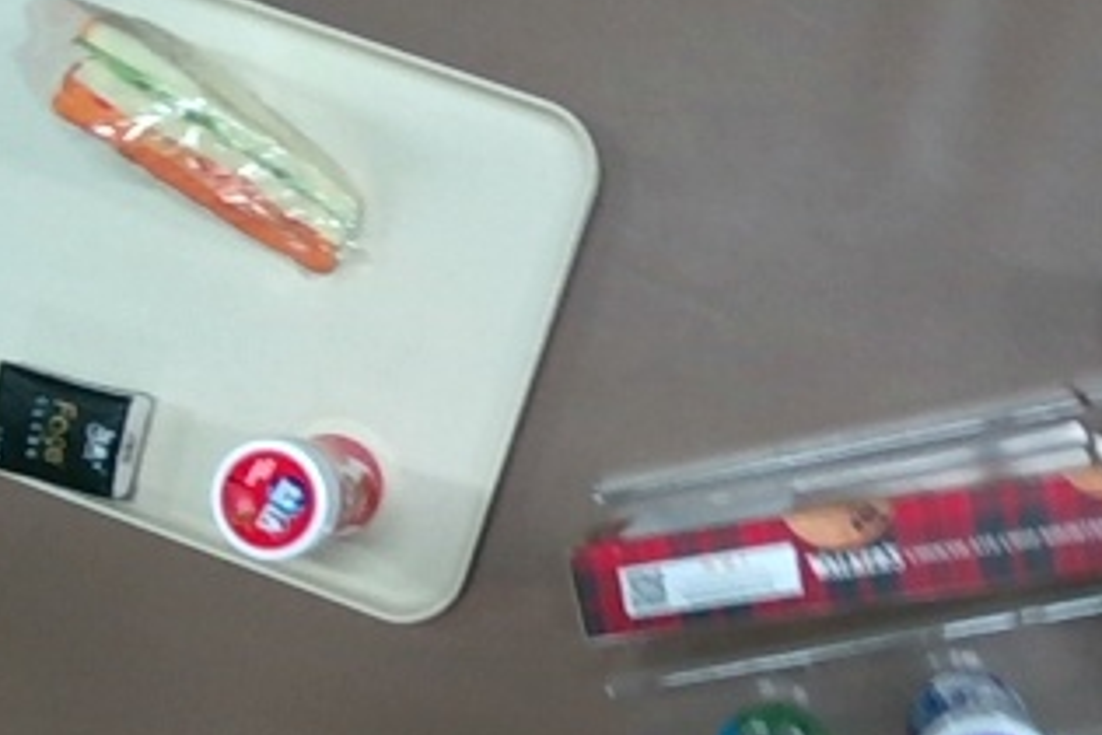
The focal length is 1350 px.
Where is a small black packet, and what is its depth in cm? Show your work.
Position in the image: (57, 432)
Endpoints: (53, 482), (76, 383)
Size in the image = sqrt((76 - 53)**2 + (482 - 383)**2) = 102 px
True size ~ 5.0 cm
Depth = focal length * true size / size in the image = 1350 * 5.0 / 102 = 66.2 cm
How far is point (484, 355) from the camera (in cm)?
66.3
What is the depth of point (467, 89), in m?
0.651
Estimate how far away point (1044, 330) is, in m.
0.634
